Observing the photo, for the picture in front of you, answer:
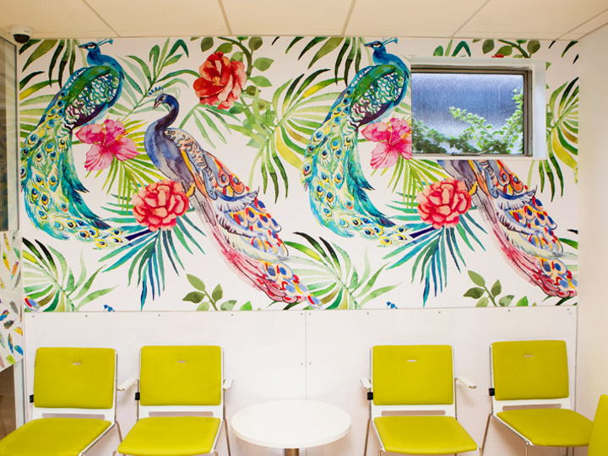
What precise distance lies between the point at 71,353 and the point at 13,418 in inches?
22.8

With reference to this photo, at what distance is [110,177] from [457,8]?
2.37m

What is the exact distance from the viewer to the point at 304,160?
3.16 m

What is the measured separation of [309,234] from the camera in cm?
317

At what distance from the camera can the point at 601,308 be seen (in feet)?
9.93

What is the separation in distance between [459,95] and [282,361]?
2.21 meters

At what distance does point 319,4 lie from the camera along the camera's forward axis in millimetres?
2623

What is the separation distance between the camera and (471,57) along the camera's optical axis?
3236 millimetres

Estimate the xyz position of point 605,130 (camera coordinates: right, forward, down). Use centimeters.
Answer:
(188, 298, -61)

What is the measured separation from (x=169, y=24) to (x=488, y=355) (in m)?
2.97

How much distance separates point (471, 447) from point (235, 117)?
7.92 feet

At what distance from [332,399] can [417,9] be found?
2.47 m

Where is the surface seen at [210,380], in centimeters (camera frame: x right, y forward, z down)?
(-59, 299, 96)

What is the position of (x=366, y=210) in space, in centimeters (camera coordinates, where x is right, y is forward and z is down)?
(42, 319, -12)

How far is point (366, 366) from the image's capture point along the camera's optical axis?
3203mm

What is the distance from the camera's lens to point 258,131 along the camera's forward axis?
3.15 m

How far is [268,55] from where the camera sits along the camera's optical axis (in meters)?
3.14

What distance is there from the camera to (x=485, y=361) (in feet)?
10.7
